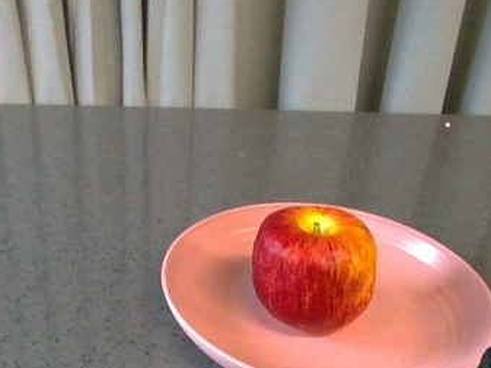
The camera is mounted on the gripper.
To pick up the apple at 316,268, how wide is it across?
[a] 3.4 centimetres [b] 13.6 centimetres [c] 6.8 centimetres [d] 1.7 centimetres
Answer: [c]
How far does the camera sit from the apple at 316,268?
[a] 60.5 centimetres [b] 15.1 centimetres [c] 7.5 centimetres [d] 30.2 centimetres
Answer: [d]
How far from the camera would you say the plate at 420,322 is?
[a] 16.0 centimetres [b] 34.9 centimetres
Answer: [b]
